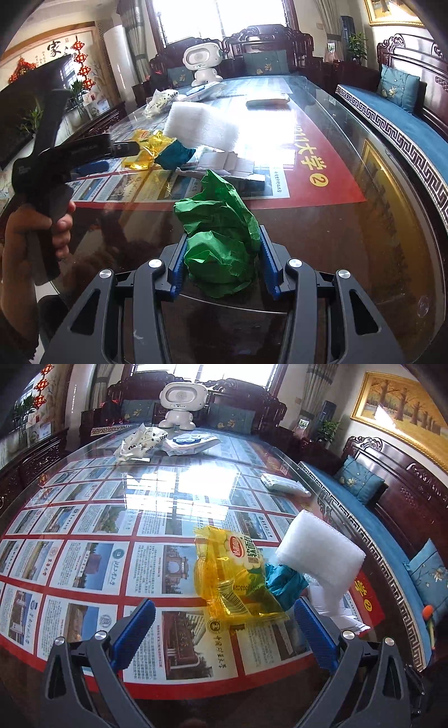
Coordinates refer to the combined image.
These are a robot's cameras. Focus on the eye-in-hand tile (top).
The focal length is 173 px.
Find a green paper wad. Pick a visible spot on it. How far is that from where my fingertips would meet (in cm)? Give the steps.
Where the fingertips would meet: at (224, 235), depth ≈ 12.9 cm
Green paper wad: at (218, 238), depth ≈ 10.2 cm
Ahead = object depth - fingertip depth = 10.2 - 12.9 = -2.7 cm
Right of the fingertips ≈ -0.4 cm
Down from the fingertips ≈ -0.6 cm
Total distance = sqrt(ahead^2 + right^2 + down^2) = sqrt((-2.7)^2 + (-0.4)^2 + (-0.6)^2) = 2.8 cm
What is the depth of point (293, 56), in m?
1.459
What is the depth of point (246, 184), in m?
0.204
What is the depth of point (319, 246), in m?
0.128
